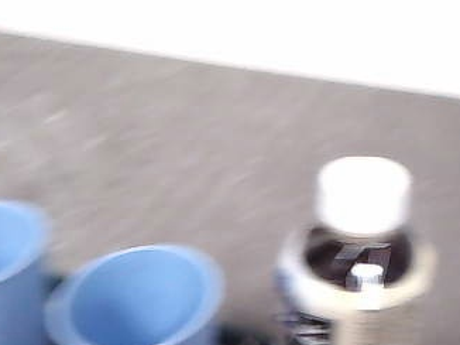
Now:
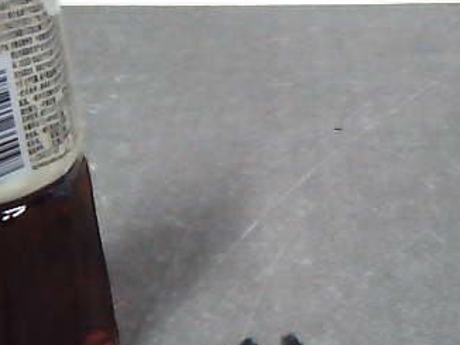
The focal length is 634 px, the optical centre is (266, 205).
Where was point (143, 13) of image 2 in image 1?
[449, 104]
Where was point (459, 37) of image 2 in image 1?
out of view
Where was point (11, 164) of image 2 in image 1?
out of view
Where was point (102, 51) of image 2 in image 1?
[408, 150]
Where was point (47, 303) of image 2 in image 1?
out of view
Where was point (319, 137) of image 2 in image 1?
out of view
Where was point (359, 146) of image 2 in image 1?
out of view
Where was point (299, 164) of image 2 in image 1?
out of view
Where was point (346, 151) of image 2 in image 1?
out of view
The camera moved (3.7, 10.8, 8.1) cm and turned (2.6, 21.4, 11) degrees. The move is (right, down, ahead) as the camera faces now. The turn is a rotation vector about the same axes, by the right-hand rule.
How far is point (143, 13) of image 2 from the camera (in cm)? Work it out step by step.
Match in image 1: (449, 104)
Lens distortion: small
Corrected for the turn = (449, 104) rotated by (-2.6, -21.4, -11) degrees = (189, 127)
Parallax in y = 127 - 13 = 114 px
Pixels from centre = 127 - 205 = -78 px
Depth = (focal length × move down - pixels from centre × move ahead) / parallax = (634 × 10.8 - (-78) × 8.1) / 114 = (6847.2 - (-631.8)) / 114 = 7479 / 114 = 65.6 cm
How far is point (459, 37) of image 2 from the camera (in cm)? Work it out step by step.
Match in image 1: out of view, so can't triangulate
Depth ≈ 60.2 cm
